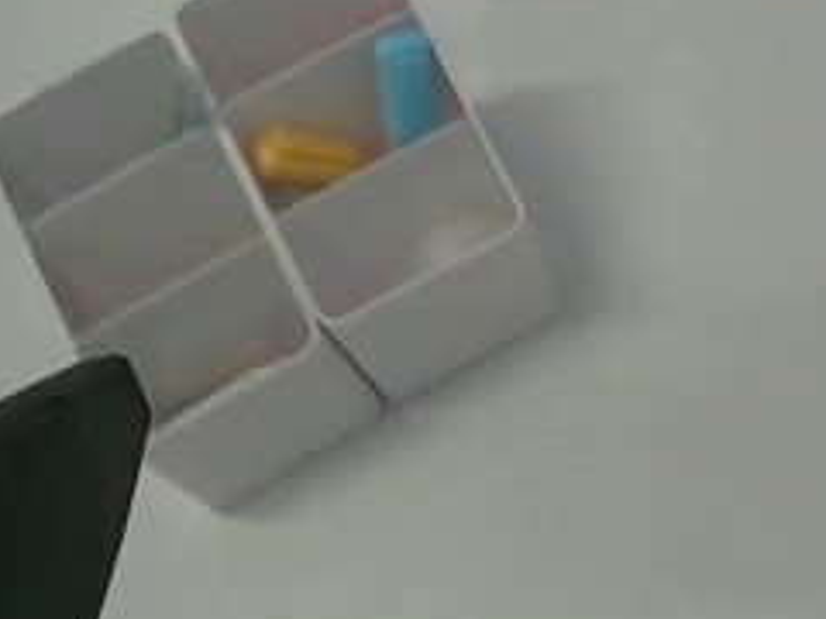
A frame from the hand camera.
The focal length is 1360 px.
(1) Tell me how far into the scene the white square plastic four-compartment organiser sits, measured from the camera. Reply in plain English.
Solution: Estimated at 58 centimeters.
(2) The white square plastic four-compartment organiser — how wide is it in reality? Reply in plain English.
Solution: roughly 19 centimeters
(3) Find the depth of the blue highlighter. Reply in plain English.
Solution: I'd say 55 centimeters.
